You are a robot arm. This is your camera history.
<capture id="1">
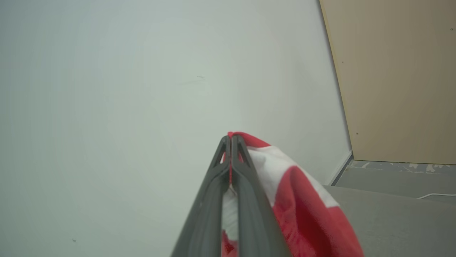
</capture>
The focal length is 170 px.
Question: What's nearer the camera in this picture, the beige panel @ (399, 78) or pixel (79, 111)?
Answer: pixel (79, 111)

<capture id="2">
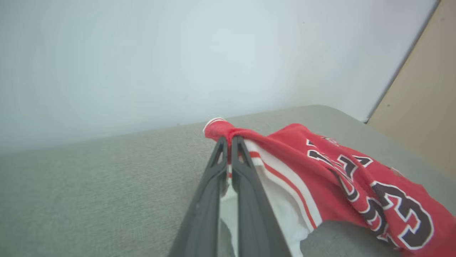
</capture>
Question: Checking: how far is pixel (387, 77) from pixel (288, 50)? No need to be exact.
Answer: 82cm

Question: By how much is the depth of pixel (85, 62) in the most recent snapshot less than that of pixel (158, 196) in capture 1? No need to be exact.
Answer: 14cm

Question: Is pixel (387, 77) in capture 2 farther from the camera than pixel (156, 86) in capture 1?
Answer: yes

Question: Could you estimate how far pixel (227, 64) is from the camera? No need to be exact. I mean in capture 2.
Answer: 50cm

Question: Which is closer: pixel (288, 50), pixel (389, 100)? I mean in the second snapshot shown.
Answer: pixel (288, 50)

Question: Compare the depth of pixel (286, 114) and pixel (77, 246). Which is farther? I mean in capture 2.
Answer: pixel (286, 114)

